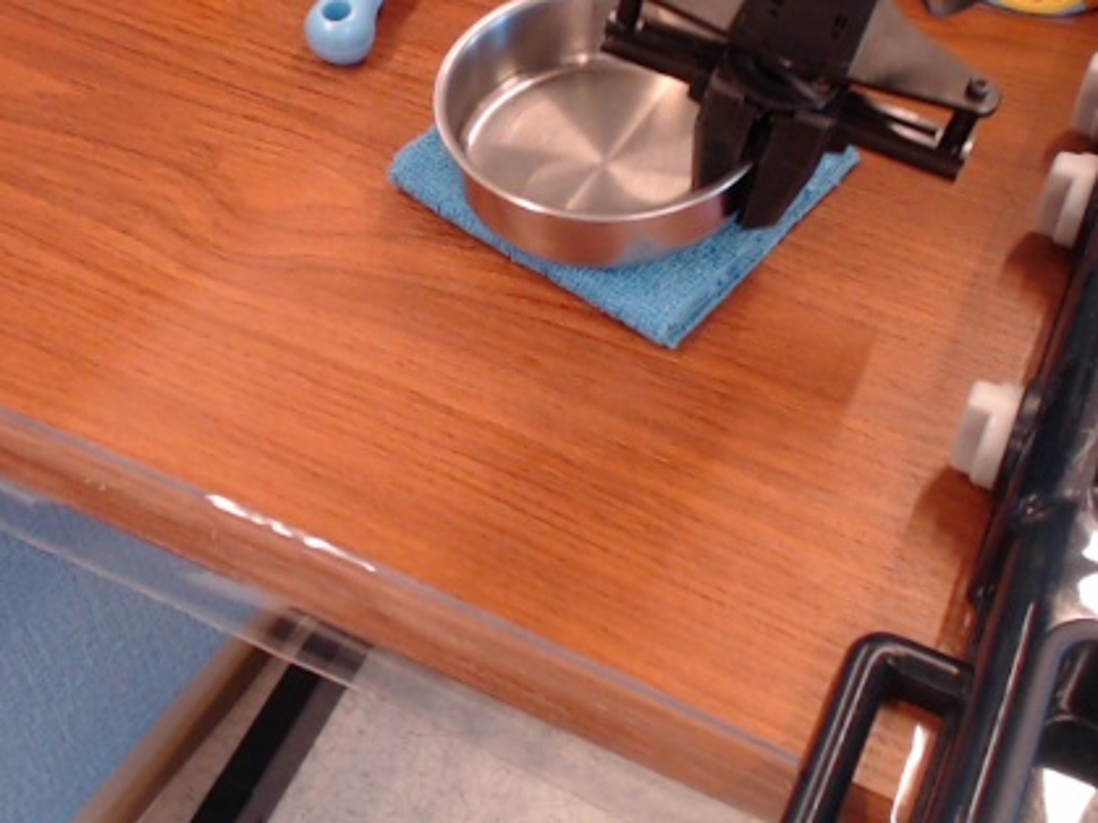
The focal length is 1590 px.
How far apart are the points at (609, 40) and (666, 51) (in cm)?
1.7
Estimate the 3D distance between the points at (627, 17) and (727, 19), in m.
0.03
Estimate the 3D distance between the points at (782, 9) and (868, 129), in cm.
4.7
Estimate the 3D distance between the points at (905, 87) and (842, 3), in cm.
3.1
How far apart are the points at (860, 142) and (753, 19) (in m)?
0.05
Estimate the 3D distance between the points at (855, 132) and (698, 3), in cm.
5.5
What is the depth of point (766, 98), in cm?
43.0
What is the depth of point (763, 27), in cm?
40.6
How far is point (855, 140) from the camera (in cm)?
42.8
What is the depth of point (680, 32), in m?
0.43
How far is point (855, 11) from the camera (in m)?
0.39
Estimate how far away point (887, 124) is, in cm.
42.1
